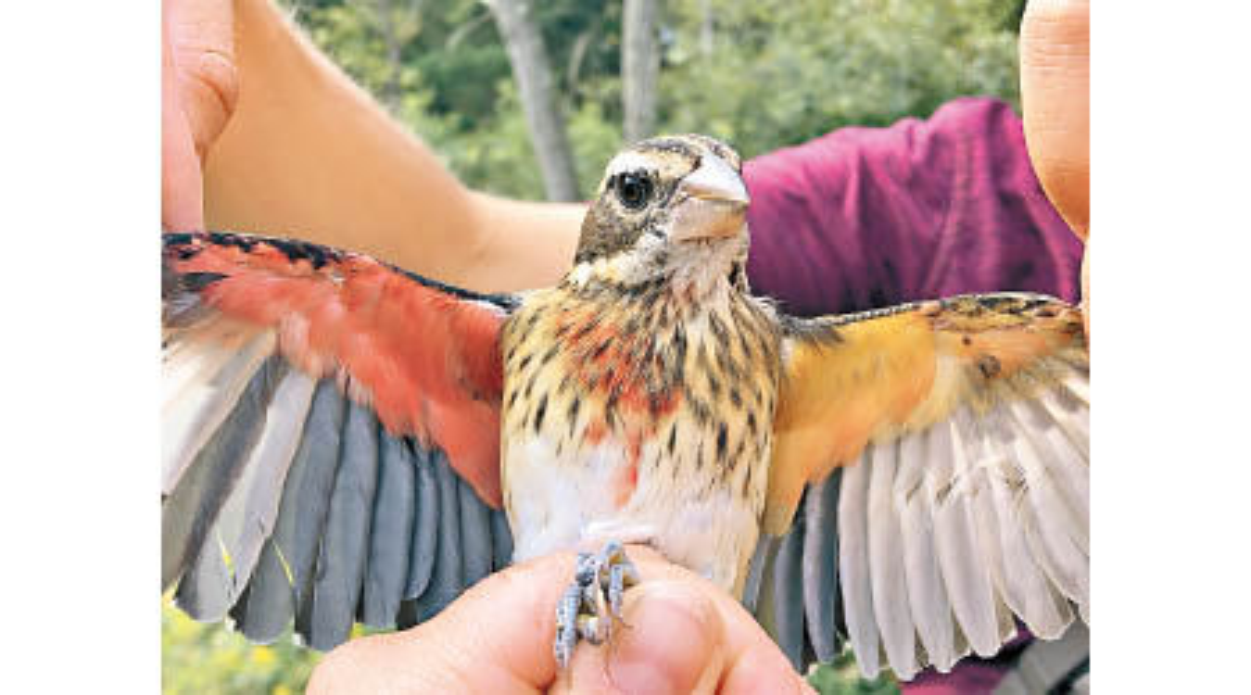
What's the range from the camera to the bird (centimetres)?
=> 37.3
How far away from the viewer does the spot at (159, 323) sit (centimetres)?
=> 35.9
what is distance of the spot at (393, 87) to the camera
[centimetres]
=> 40.7
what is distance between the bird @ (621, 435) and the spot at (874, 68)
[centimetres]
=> 11.2
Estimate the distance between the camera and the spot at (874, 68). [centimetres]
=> 42.0
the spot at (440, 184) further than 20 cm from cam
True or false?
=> true
